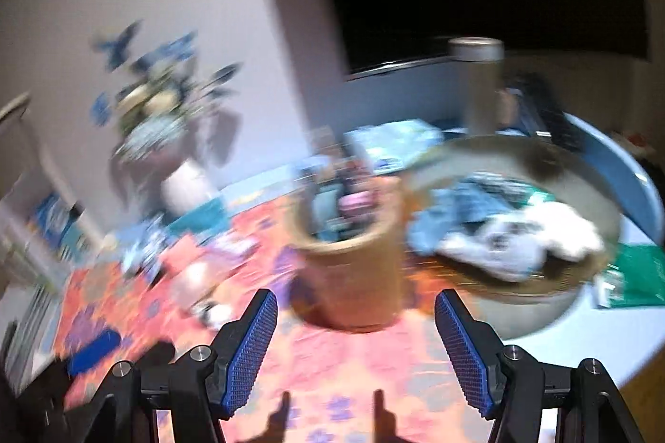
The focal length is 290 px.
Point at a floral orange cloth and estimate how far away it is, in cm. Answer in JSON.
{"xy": [364, 403], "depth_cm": 21.6}
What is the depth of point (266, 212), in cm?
46.6
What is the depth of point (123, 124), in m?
0.41
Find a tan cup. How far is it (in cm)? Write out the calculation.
Position in the image: (354, 276)
Endpoints: (302, 257), (403, 253)
Apparent size = √((403 - 302)² + (257 - 253)²) = 101 px
Real size ≈ 8.1 cm
Distance from the camera = focal length × real size / apparent size = 290 × 8.1 / 101 = 23.3 cm
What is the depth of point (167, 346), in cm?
14.0
